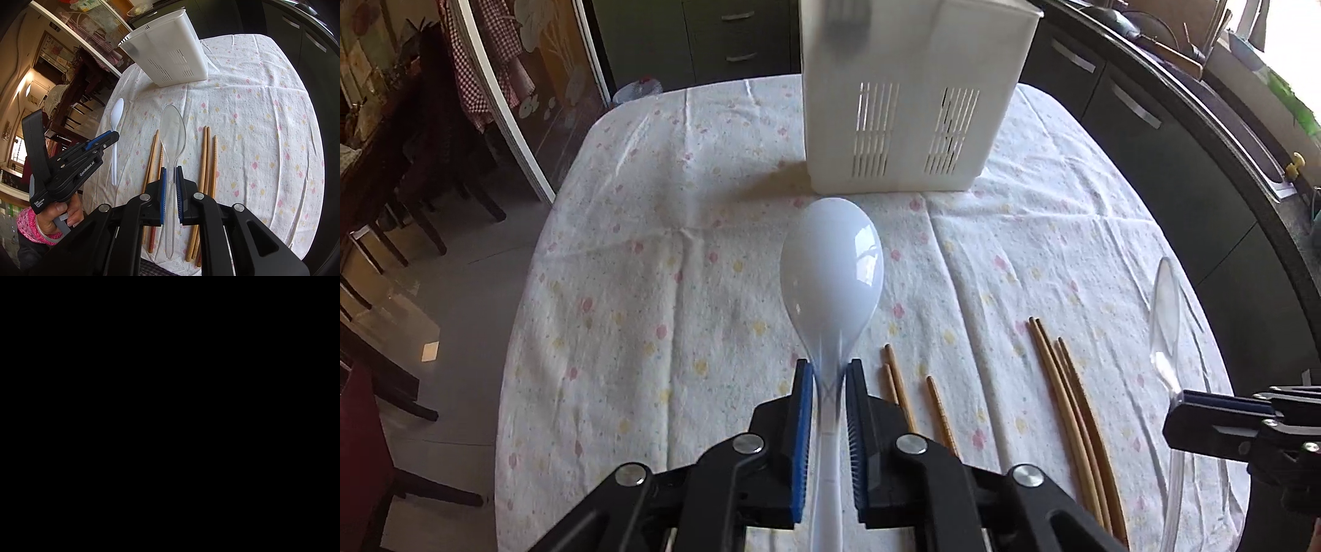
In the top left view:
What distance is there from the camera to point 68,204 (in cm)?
13.5

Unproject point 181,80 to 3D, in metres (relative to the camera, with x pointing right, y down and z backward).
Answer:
(0.029, -0.137, -0.279)

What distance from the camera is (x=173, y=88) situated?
296 mm

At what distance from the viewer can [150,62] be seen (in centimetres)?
23.6

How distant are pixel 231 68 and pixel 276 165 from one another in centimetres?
22.2

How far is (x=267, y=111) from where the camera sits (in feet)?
0.570

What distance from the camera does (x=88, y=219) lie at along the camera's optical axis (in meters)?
0.056

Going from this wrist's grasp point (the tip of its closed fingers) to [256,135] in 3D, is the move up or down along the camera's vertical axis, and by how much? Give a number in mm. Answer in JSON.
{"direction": "up", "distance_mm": 44}

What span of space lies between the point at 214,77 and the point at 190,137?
0.486ft

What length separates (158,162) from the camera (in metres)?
0.243

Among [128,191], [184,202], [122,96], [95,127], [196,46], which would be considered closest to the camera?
[184,202]

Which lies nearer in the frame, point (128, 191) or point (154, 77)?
point (128, 191)

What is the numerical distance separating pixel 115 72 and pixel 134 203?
1.236 metres

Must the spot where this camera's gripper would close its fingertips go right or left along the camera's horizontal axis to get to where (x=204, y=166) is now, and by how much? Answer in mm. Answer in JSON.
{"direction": "right", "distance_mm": 54}

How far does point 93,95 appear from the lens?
1.770 meters

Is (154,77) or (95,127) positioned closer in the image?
(154,77)

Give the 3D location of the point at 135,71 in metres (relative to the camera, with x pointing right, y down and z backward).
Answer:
(-0.127, -0.262, -0.438)

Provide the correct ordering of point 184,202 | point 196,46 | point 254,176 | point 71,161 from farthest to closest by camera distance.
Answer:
1. point 196,46
2. point 254,176
3. point 71,161
4. point 184,202

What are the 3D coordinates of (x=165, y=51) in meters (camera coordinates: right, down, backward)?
(-0.007, -0.165, -0.204)

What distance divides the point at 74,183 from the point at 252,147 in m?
0.245

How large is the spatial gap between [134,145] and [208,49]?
0.334 metres

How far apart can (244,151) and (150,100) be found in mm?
247

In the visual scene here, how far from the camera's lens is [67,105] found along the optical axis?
4.380 feet

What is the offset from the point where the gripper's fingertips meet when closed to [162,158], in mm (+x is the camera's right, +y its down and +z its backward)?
(-13, -3, -111)

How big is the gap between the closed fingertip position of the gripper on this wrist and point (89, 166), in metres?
0.098

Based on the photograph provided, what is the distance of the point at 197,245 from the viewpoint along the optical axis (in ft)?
0.493

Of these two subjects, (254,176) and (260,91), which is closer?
(254,176)
